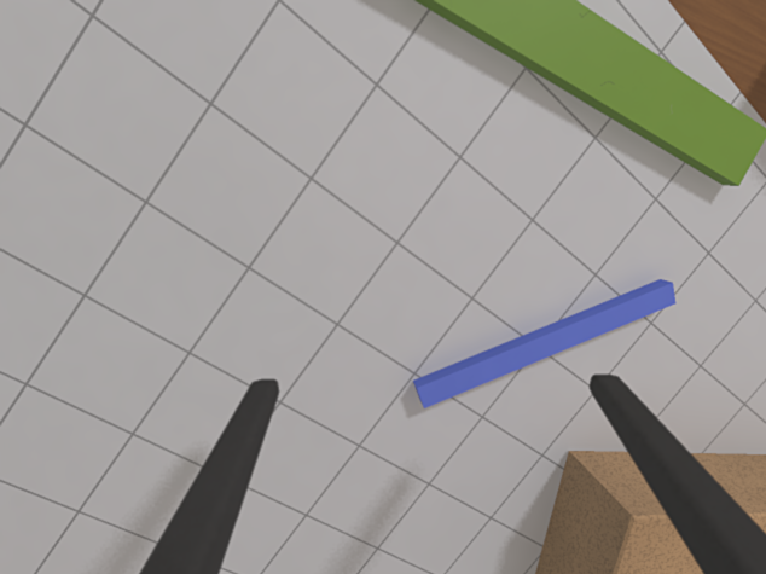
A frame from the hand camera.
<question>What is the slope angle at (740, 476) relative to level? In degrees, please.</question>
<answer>Roughly 90°</answer>
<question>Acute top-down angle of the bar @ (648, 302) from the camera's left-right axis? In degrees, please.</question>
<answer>Roughly 19°</answer>
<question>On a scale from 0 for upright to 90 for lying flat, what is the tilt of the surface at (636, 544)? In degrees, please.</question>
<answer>Roughly 90°</answer>
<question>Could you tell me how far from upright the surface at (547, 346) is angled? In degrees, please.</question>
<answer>Roughly 90°</answer>
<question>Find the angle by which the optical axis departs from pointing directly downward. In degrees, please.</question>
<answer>Roughly 17°</answer>
